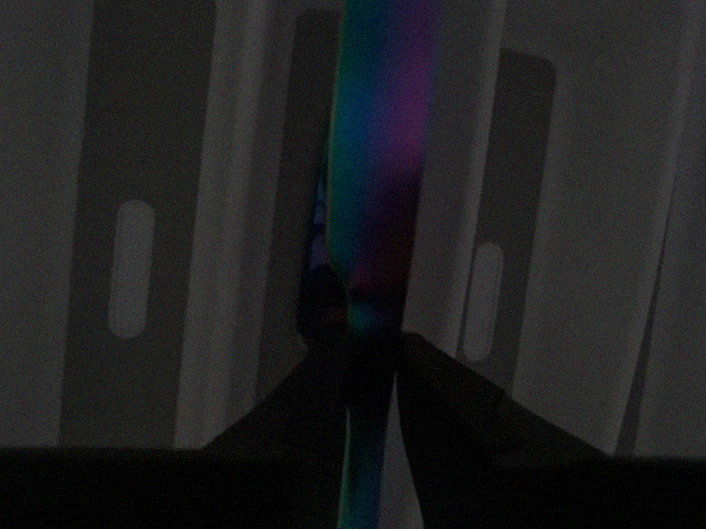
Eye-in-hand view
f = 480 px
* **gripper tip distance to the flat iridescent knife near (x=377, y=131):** 5 cm
